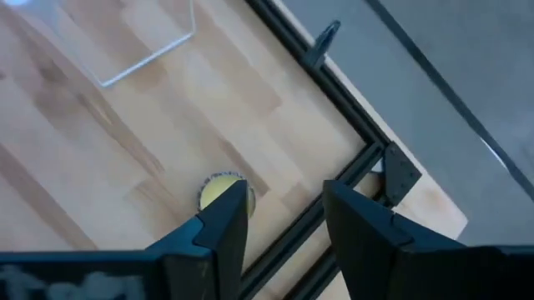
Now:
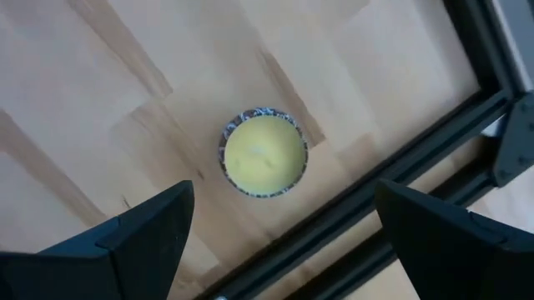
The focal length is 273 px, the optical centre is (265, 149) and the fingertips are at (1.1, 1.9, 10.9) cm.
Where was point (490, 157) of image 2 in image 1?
[384, 187]
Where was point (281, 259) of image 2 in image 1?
[251, 280]
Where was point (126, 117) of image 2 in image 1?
[132, 190]
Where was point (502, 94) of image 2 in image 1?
[376, 145]
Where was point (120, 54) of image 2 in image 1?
[129, 150]
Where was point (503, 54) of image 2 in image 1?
[368, 120]
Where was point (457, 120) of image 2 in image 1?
[354, 164]
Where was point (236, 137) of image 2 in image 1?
[207, 190]
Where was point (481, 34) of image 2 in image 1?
[352, 111]
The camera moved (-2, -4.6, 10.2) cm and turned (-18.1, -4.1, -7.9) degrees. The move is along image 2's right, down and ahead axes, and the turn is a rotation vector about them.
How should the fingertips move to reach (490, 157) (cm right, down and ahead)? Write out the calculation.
In image 1: (384, 187)
Lens distortion: small
Without the rotation = (384, 187) rotated by (18.1, 4.1, 7.9) degrees = (407, 118)
Shift in x = 407 - 490 = -83 px
Pixels from centre = 407 - 265 = 142 px
Depth = (focal length * move right - pixels from centre * move ahead) / shift = (273 * (-2) - 142 * 10.2) / (-83) = (-546 - 1448.4) / (-83) = -1994.4 / (-83) = 24.0 cm
Right of the camera ~ 20.0 cm
Down from the camera ~ 0.7 cm
From the fingertips = (right, down, depth) - fingertips = (20.0, 0.7, 24.0) - (1.1, 1.9, 10.9) = (18.9, -1.2, 13.1) cm
Between the fingers? no
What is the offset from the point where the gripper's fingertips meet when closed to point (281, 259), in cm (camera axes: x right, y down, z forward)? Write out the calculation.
In image 1: (251, 280)
Lens distortion: small
Without the rotation = (251, 280) rotated by (18.1, 4.1, 7.9) degrees = (260, 184)
Shift in y = 184 - 259 = -75 px
Pixels from centre = 184 - 149 = 35 px
Depth = (focal length * move down - pixels from centre * move ahead) / shift = (273 * (-4.6) - 35 * 10.2) / (-75) = (-1255.8 - 357) / (-75) = -1612.8 / (-75) = 21.5 cm
Right of the camera = (x - centre x) * depth / focal length = (281 - 265) * 21.5 / 273 = 1.3 cm
Down from the camera = (y - centre y) * depth / focal length = (259 - 149) * 21.5 / 273 = 8.7 cm
From the fingertips = (right, down, depth) - fingertips = (1.3, 8.7, 21.5) - (1.1, 1.9, 10.9) = (0.2, 6.8, 10.6) cm
Between the fingers? no
